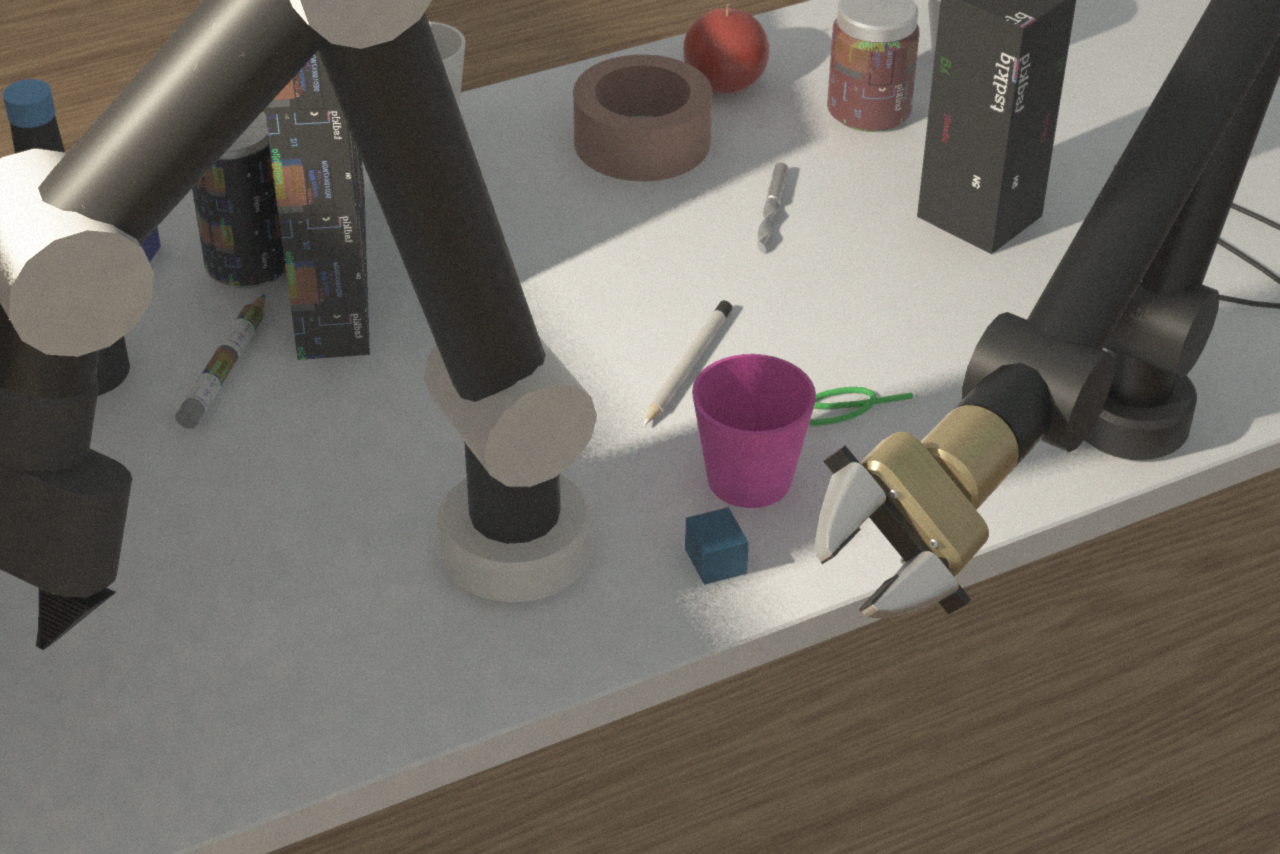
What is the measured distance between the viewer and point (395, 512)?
1.414m

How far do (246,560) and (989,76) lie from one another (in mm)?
625

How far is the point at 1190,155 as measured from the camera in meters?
1.282

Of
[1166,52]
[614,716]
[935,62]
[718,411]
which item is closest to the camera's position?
[614,716]

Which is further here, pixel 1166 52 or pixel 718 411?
pixel 1166 52

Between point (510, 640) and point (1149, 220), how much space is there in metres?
0.460

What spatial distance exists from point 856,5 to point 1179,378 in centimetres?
43.3

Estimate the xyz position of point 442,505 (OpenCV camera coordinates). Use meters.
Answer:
(-0.126, 0.050, 1.371)

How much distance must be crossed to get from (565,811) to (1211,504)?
0.794 meters

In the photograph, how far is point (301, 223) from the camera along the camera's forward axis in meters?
1.453

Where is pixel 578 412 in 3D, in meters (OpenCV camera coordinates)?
(-0.036, -0.009, 1.280)

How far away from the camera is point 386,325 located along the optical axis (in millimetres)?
1561

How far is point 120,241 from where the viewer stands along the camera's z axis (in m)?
1.075

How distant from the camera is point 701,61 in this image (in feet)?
5.763

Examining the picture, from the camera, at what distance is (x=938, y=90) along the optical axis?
1.582 m

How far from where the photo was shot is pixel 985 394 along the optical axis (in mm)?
1213

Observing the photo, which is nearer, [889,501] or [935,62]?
[889,501]
